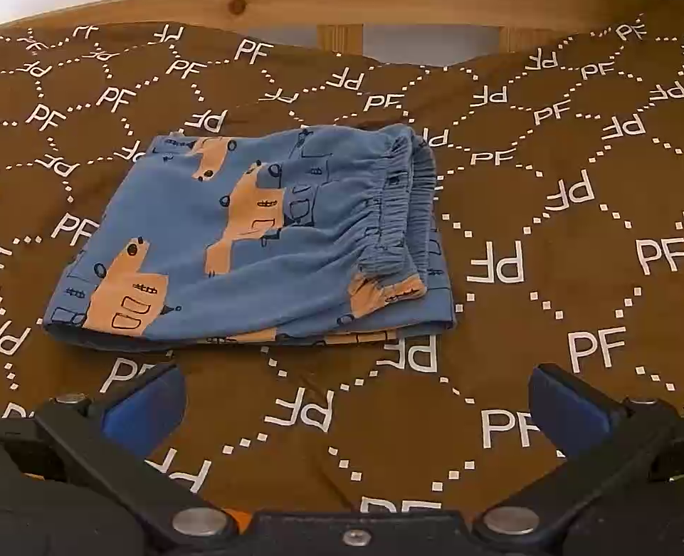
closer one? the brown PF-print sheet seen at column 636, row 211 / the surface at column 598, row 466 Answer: It looks like the surface at column 598, row 466 is nearer.
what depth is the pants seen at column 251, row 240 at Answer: It's roughly 30.3 cm from the lens.
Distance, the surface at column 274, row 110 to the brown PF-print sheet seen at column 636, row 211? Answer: Looks like 31.6 cm.
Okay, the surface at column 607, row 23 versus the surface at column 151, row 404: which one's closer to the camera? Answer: The surface at column 151, row 404 is the nearer one.
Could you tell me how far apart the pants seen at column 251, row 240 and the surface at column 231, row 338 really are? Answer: Estimated: 6.5 cm.
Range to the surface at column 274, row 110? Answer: I'd say 45.8 cm.
